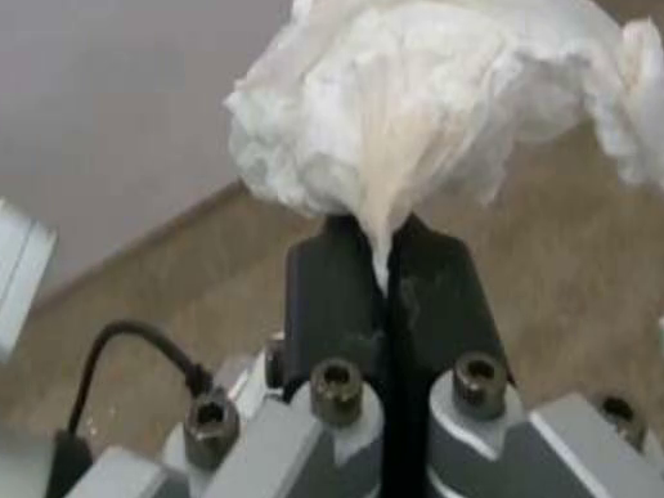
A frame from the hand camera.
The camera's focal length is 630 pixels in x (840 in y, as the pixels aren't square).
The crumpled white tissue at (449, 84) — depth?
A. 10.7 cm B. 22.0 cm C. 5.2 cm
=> A
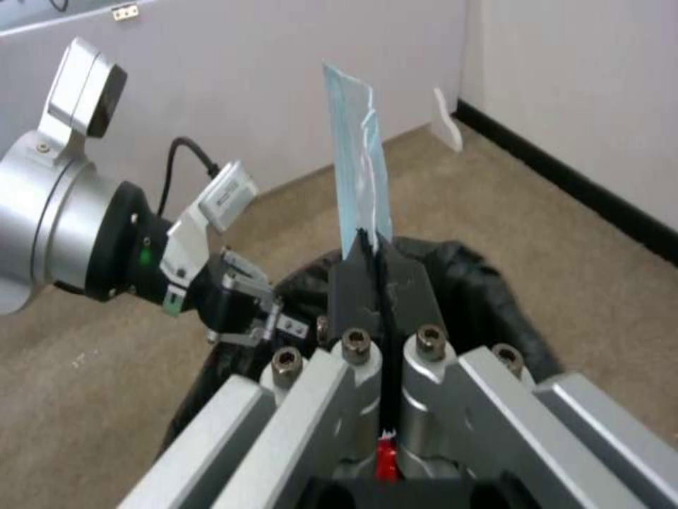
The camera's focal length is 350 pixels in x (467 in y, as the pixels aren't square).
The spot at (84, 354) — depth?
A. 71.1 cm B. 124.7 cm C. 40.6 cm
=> A
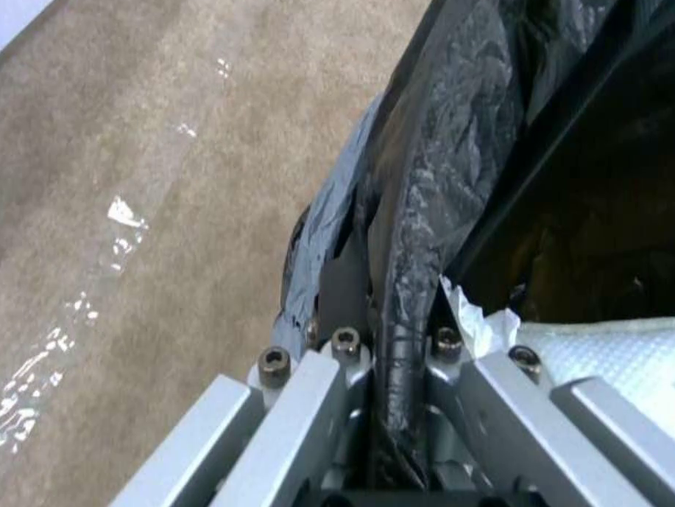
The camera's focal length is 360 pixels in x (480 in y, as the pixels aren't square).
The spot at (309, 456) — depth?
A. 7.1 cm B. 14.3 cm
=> A
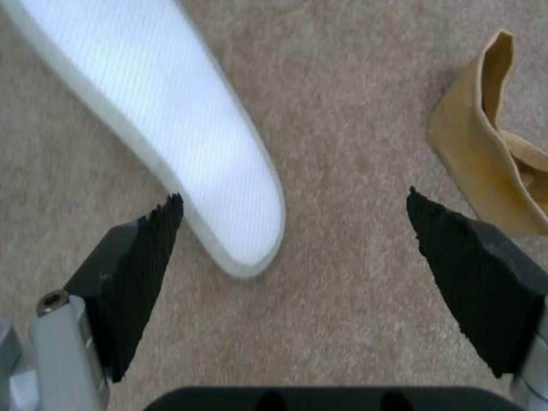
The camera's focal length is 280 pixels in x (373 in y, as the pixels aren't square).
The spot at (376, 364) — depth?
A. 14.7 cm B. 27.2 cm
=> B
